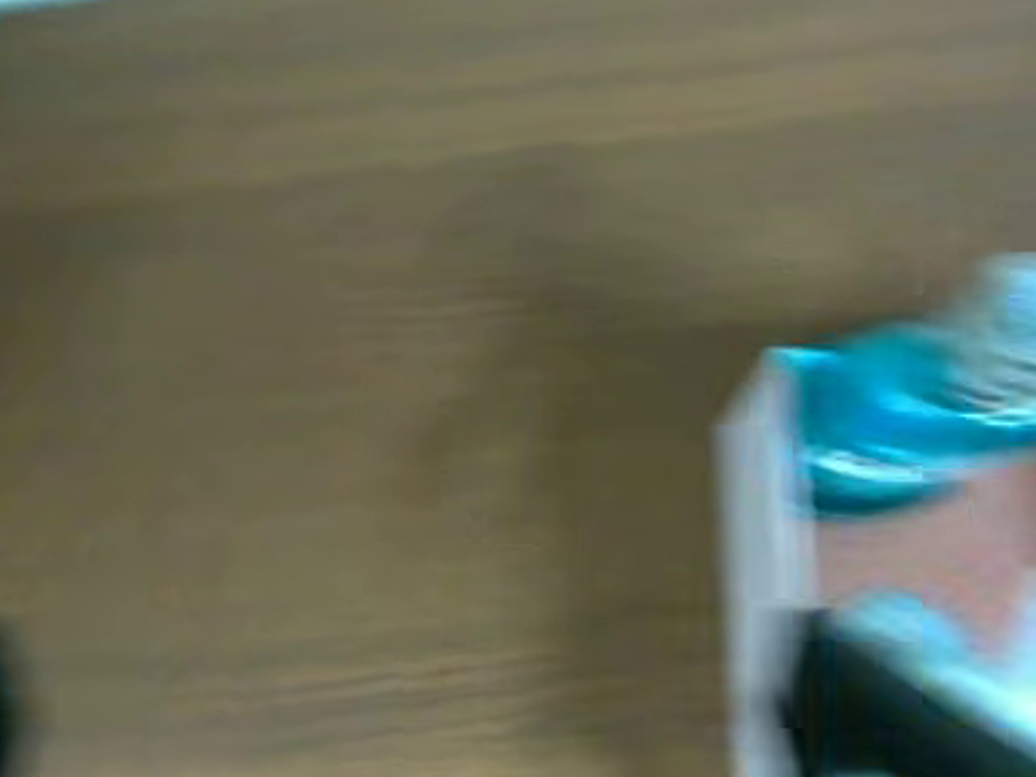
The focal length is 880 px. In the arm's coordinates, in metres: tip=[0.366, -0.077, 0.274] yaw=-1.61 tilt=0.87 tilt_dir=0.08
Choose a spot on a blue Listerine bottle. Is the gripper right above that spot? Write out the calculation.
Blue Listerine bottle: at (948, 391)
Spot straight below the gripper: (494, 714)
Gap right in the image ≈ 0.125 m
Gap up in the image ≈ 0.075 m
Image right, in the arm's axes = (cos(yaw), sin(yaw)) = (cos(-1.61), sin(-1.61)) = (-0.039, -0.999)
Image up, in the arm's axes = (-sin(yaw), cos(yaw)) = (0.999, -0.039)
Move = gap right * image right + gap up * image up = 0.125 * (-0.039, -0.999) + 0.075 * (0.999, -0.039) = (0.070, -0.128) m
New position = tip + move = (0.366, -0.077) + (0.070, -0.128) = (0.436, -0.205) m
Length of the move = sqrt(0.070^2 + (-0.128)^2) = 0.146 m
Lined up (within 0.02 m)? 0.146 >= 0.02, so no
